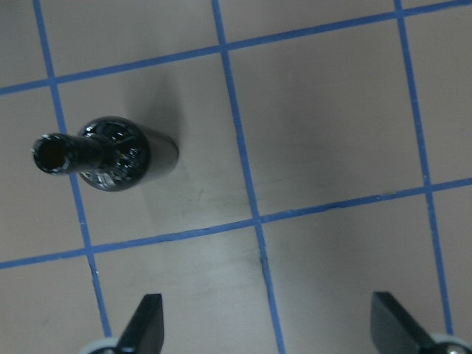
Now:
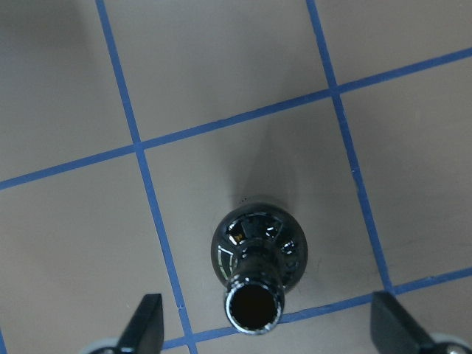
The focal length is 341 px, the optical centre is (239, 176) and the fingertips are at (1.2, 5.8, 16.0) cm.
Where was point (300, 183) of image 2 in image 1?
[189, 123]
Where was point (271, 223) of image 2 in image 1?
[123, 132]
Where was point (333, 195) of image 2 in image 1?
[216, 136]
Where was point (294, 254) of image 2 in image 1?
[136, 158]
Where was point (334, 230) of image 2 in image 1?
[215, 166]
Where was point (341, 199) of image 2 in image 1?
[222, 140]
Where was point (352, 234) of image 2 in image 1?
[229, 170]
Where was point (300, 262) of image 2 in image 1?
[141, 164]
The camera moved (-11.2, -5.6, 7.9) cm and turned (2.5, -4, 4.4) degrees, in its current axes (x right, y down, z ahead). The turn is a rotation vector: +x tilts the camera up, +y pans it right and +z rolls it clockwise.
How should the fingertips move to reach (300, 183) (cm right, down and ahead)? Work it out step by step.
Match in image 1: (189, 123)
Lens distortion: small
Without the rotation = (189, 123) rotated by (-2.5, 4, -4.4) degrees = (210, 142)
Parallax in x = 210 − 300 = -90 px
Pixels from centre = 210 − 239 = -29 px
Depth = (focal length × move right − pixels from centre × move ahead) / parallax = (341 × (-11.2) − (-29) × 7.9) / (-90) = (-3819.2 − (-229.1)) / (-90) = -3590.1 / (-90) = 39.9 cm
Right of the camera = (x − centre x) × depth / focal length = (300 − 239) × 39.9 / 341 = 7.1 cm
Down from the camera = (y − centre y) × depth / focal length = (183 − 176) × 39.9 / 341 = 0.8 cm
Offset = (right, down, depth) − fingertips = (7.1, 0.8, 39.9) − (1.2, 5.8, 16.0) = (5.9, -5.0, 23.9) cm
Would closing now pinch that exact spot? no
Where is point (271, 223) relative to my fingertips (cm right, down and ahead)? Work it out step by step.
Match in image 1: (123, 132)
Lens distortion: small
Without the rotation = (123, 132) rotated by (-2.5, 4, -4.4) degrees = (147, 156)
Parallax in x = 147 − 271 = -124 px
Pixels from centre = 147 − 239 = -92 px
Depth = (focal length × move right − pixels from centre × move ahead) / parallax = (341 × (-11.2) − (-92) × 7.9) / (-124) = (-3819.2 − (-726.8)) / (-124) = -3092.4 / (-124) = 24.9 cm
Right of the camera = (x − centre x) × depth / focal length = (271 − 239) × 24.9 / 341 = 2.3 cm
Down from the camera = (y − centre y) × depth / focal length = (223 − 176) × 24.9 / 341 = 3.4 cm
Offset = (right, down, depth) − fingertips = (2.3, 3.4, 24.9) − (1.2, 5.8, 16.0) = (1.1, -2.4, 8.9) cm
Would closing now pinch that exact spot? no
